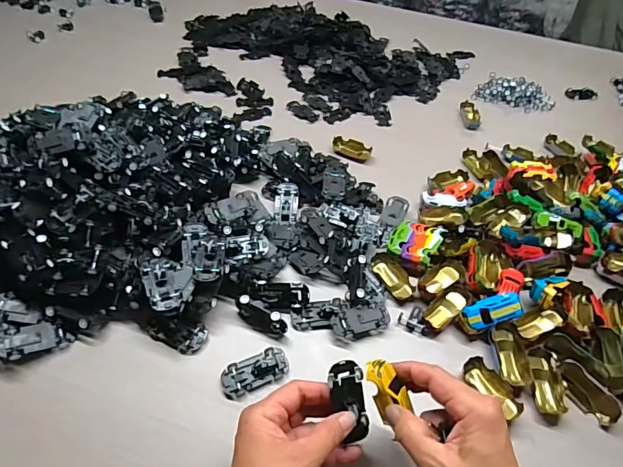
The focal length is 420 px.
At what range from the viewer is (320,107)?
74.5 cm

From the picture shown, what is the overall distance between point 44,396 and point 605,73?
1105 mm

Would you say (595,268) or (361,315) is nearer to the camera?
(361,315)

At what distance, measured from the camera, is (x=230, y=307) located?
0.477 m

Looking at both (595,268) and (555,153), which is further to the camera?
(555,153)

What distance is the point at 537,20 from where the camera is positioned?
1.918 m

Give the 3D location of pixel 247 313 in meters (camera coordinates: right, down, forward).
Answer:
(-0.068, 0.087, 0.465)

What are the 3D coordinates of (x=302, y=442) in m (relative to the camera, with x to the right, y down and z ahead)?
(-0.005, 0.151, 0.309)

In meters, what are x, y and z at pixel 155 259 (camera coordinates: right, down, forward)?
(-0.165, 0.027, 0.461)

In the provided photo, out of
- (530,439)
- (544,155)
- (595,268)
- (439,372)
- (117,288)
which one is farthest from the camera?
(544,155)

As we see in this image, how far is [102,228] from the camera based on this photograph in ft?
1.569

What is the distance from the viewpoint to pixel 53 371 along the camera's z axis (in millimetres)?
437

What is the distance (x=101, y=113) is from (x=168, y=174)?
144 mm

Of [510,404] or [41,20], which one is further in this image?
[41,20]

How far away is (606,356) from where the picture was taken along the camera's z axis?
0.437m

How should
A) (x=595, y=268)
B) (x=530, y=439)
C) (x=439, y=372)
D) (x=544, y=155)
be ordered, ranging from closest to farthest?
1. (x=439, y=372)
2. (x=530, y=439)
3. (x=595, y=268)
4. (x=544, y=155)

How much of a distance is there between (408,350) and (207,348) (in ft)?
0.691

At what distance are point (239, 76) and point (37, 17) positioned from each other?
1.720 ft

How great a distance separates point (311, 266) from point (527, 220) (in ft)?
1.001

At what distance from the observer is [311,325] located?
46.5 centimetres

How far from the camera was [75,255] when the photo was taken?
17.90 inches

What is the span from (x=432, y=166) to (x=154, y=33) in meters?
0.673

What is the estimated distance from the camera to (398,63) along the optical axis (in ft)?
2.724
